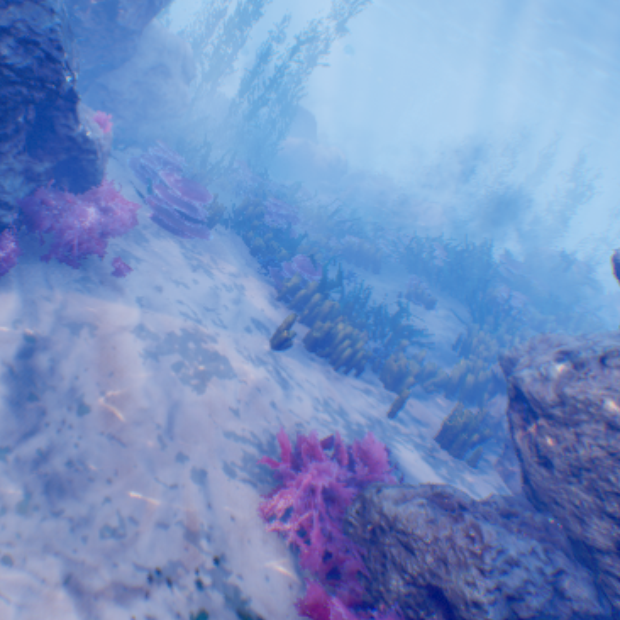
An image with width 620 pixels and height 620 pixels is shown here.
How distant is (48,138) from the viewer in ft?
22.9

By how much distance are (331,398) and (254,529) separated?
3.17 m

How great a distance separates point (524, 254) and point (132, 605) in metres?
19.2

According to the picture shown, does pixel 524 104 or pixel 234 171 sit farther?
pixel 524 104

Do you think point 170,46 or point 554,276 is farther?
point 554,276

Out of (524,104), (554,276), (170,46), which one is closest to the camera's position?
(170,46)

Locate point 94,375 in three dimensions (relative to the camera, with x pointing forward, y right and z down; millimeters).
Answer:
(6244, -2580, 758)

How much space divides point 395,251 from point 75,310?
12126mm

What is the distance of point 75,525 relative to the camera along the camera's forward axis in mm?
4923

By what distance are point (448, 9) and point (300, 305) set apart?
113 ft

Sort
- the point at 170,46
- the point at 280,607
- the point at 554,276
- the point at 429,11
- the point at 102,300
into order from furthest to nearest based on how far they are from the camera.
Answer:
the point at 429,11 > the point at 554,276 > the point at 170,46 > the point at 102,300 > the point at 280,607

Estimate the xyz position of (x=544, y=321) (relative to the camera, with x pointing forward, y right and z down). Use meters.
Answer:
(15.50, 6.04, 0.17)

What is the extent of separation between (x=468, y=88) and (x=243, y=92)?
53869 mm

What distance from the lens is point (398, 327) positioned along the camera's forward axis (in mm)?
11846

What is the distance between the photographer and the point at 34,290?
6.58 m

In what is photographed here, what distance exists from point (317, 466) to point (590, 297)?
20967mm

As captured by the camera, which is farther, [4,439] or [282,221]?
[282,221]

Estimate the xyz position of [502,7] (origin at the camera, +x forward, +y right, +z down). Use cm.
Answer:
(3080, 1072, -1725)

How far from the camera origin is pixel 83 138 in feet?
23.9

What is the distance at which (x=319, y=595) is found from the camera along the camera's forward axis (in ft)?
17.9

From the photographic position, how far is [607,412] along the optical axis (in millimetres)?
5796

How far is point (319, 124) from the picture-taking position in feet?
135

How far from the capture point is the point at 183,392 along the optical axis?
680cm
